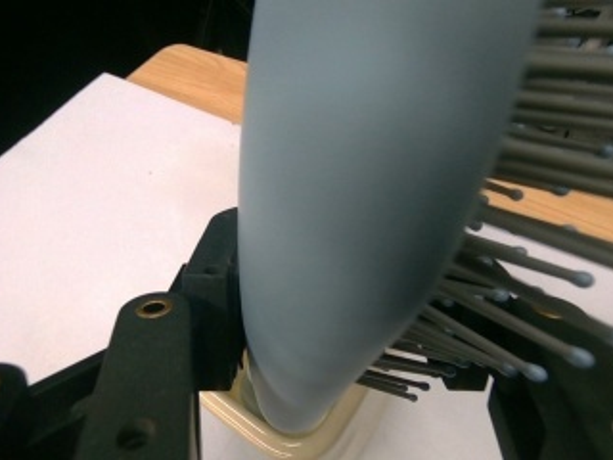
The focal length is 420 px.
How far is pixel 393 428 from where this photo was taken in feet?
0.744

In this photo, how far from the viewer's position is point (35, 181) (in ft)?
1.242

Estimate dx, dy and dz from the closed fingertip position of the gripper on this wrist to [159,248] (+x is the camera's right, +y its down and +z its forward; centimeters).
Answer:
(-11.8, 0.7, 20.4)

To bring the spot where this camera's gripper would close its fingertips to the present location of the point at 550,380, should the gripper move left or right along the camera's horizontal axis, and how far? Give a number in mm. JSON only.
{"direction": "right", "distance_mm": 30}

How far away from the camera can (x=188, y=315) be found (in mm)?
72

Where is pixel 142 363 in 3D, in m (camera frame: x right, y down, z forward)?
(-0.024, 0.020, 0.060)

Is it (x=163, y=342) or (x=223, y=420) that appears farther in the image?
(x=223, y=420)

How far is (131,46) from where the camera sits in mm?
1187

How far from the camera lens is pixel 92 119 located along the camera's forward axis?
0.419m

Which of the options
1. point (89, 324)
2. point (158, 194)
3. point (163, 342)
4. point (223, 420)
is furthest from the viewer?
point (158, 194)

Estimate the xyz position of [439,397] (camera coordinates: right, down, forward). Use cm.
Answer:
(7.4, 9.3, 23.2)

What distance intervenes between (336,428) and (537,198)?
26.3cm

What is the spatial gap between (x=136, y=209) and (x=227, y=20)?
122.4 centimetres

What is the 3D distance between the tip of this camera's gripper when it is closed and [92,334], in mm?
237

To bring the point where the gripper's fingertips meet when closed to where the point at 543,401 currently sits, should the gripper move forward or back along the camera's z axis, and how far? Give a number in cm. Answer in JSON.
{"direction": "back", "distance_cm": 5.3}

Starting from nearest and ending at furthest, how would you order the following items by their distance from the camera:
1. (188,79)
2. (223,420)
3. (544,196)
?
1. (223,420)
2. (544,196)
3. (188,79)

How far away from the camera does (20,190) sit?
1.225 feet

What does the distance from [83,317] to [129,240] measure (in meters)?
0.066

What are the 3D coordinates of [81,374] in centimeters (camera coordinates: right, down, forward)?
(-3.6, 2.3, 6.6)

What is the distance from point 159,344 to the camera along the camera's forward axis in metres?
0.064

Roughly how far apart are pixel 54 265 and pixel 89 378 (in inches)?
11.87

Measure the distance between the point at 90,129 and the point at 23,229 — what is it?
12.3 centimetres

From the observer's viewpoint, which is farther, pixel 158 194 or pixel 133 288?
pixel 158 194

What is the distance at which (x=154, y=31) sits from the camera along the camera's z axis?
1.237m

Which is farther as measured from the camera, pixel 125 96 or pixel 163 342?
pixel 125 96

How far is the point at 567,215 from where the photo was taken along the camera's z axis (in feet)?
1.012

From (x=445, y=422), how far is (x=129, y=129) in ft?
1.206
